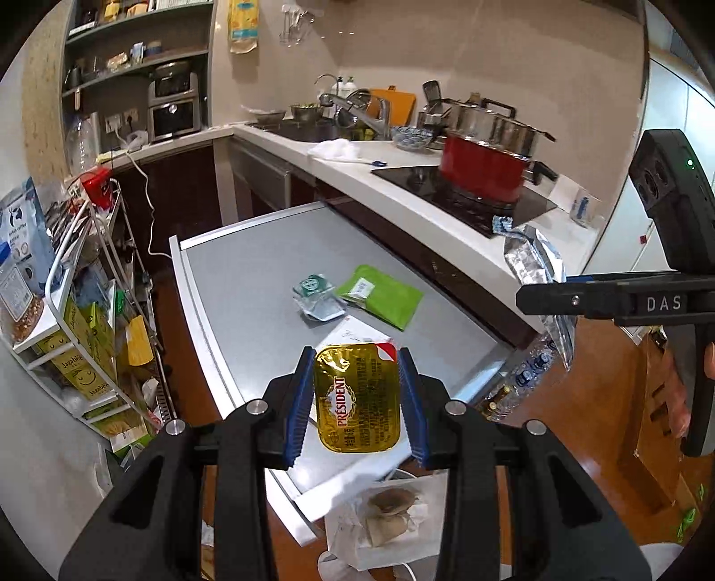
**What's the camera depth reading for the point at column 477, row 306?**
38.3 cm

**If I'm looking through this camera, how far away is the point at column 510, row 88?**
60.8 cm

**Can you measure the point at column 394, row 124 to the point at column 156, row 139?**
107.2 cm

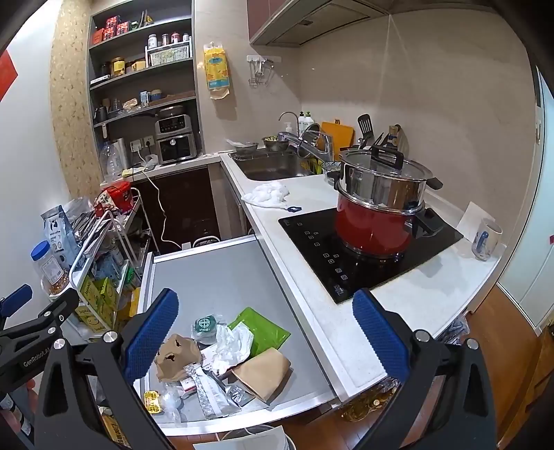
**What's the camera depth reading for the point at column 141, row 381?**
29.1 cm

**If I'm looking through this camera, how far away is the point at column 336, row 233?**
48.9 cm

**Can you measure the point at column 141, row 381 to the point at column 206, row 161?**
127.8 cm

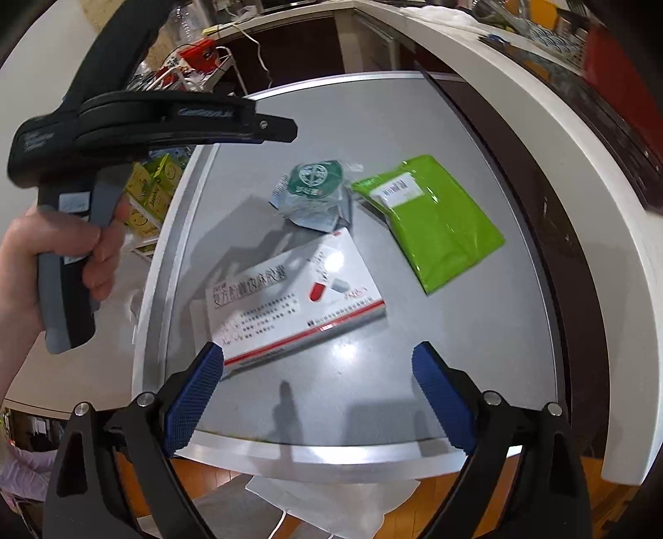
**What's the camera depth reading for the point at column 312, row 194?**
19.9 cm

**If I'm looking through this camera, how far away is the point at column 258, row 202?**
25.4 cm

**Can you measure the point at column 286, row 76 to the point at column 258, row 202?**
122.4 cm

